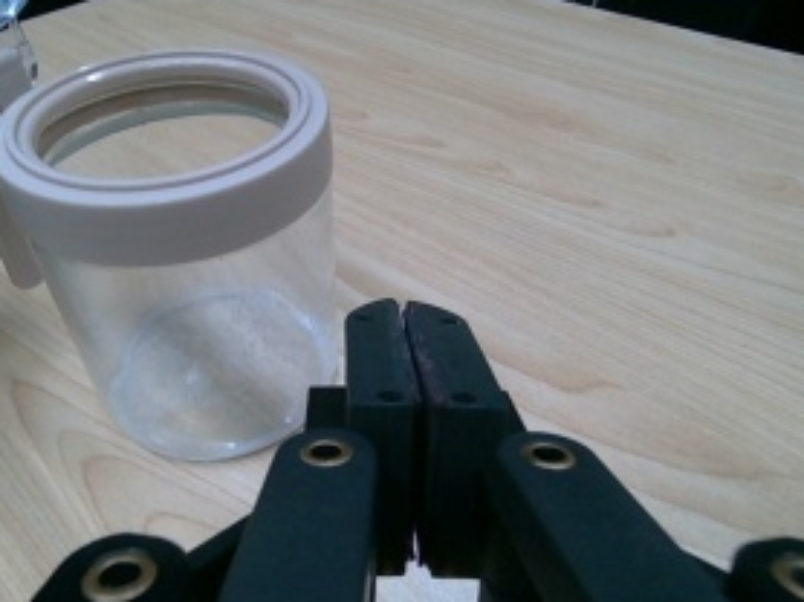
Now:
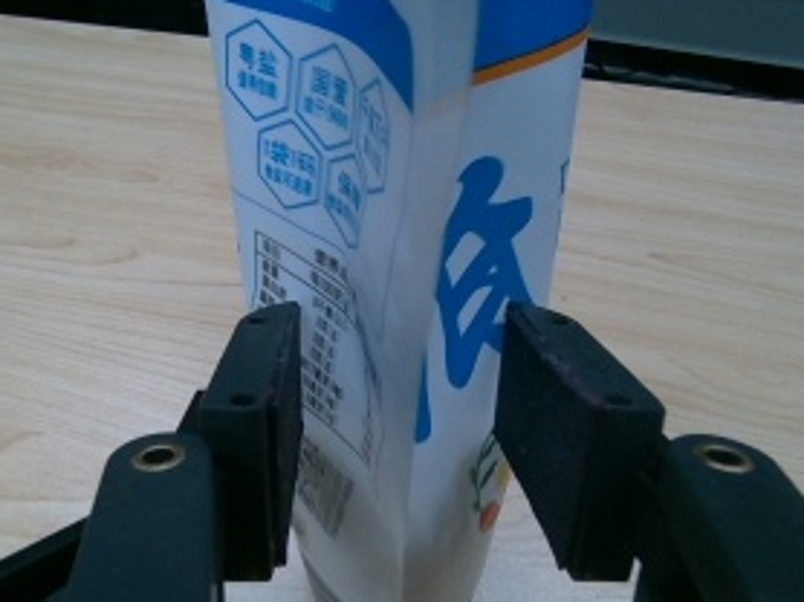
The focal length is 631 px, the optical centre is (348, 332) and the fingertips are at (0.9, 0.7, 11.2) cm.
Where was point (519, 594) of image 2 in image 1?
out of view
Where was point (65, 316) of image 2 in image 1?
[613, 276]
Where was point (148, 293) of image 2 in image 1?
[702, 277]
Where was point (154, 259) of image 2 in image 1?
[696, 242]
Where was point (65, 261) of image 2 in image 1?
[597, 222]
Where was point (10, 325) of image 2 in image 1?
[556, 270]
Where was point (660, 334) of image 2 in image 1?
out of view
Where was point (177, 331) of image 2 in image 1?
[744, 323]
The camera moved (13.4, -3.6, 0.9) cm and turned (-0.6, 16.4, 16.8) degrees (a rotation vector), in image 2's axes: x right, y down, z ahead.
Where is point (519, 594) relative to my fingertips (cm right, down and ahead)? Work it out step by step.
Match in image 1: out of view, so can't triangulate
Depth ≈ 17.3 cm
Right of the camera = (x - centre x) * depth / focal length = (519 - 348) * 17.3 / 631 = 4.7 cm
Down from the camera = (y - centre y) * depth / focal length = (594 - 332) * 17.3 / 631 = 7.2 cm
Offset = (right, down, depth) - fingertips = (4.7, 7.2, 17.3) - (0.9, 0.7, 11.2) = (3.8, 6.5, 6.1) cm
Is that point where the fingertips would close? no
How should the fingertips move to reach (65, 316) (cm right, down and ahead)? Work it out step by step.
Match in image 1: (613, 276)
Lens distortion: small
Corrected for the turn = (613, 276) rotated by (0.6, -16.4, -16.8) degrees = (395, 229)
Parallax in x = 395 - 65 = 330 px
Pixels from centre = 395 - 348 = 47 px
Depth = (focal length * move right - pixels from centre * move ahead) / parallax = (631 * 13.4 - 47 * 0.9) / 330 = (8455.4 - 42.3) / 330 = 8413.1 / 330 = 25.5 cm
Right of the camera = (x - centre x) * depth / focal length = (65 - 348) * 25.5 / 631 = -11.4 cm
Down from the camera = (y - centre y) * depth / focal length = (316 - 332) * 25.5 / 631 = -0.6 cm
Offset = (right, down, depth) - fingertips = (-11.4, -0.6, 25.5) - (0.9, 0.7, 11.2) = (-12.3, -1.3, 14.3) cm
Is that point where the fingertips would close? no
